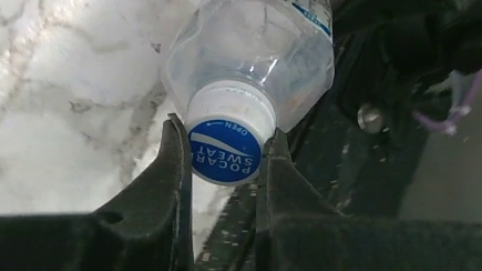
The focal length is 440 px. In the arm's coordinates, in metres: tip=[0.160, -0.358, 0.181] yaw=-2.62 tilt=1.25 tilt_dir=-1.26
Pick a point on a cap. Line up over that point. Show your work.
Cap: at (231, 121)
Where the gripper would land: (113, 178)
Offset right in the image ≈ -0.008 m, after correcting for the viewing angle (in raw pixels, the point is right of the landing spot)
Offset up in the image ≈ 0.001 m
Image right, in the arm's axes = (cos(yaw), sin(yaw)) = (cos(-2.62), sin(-2.62)) = (-0.867, -0.498)
Image up, in the arm's axes = (-sin(yaw), cos(yaw)) = (0.498, -0.867)
Move = offset right × image right + offset up × image up = -0.008 × (-0.867, -0.498) + 0.001 × (0.498, -0.867) = (0.007, 0.003) m
New position = tip + move = (0.160, -0.358) + (0.007, 0.003) = (0.167, -0.355) m
Distance to move = √(0.007² + 0.003²) = 0.008 m
Lined up before moving (within 0.02 m)? 0.008 < 0.02, so yes
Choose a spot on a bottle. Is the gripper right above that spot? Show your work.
Bottle: at (247, 67)
Where the gripper would land: (113, 178)
Offset right in the image ≈ 0.004 m
Offset up in the image ≈ 0.025 m
Image right, in the arm's axes = (cos(yaw), sin(yaw)) = (cos(-2.62), sin(-2.62)) = (-0.867, -0.498)
Image up, in the arm's axes = (-sin(yaw), cos(yaw)) = (0.498, -0.867)
Move = offset right × image right + offset up × image up = 0.004 × (-0.867, -0.498) + 0.025 × (0.498, -0.867) = (0.009, -0.024) m
New position = tip + move = (0.160, -0.358) + (0.009, -0.024) = (0.169, -0.382) m
Distance to move = √(0.009² + (-0.024)²) = 0.026 m
Lined up (within 0.02 m)? 0.026 ≥ 0.02, so no
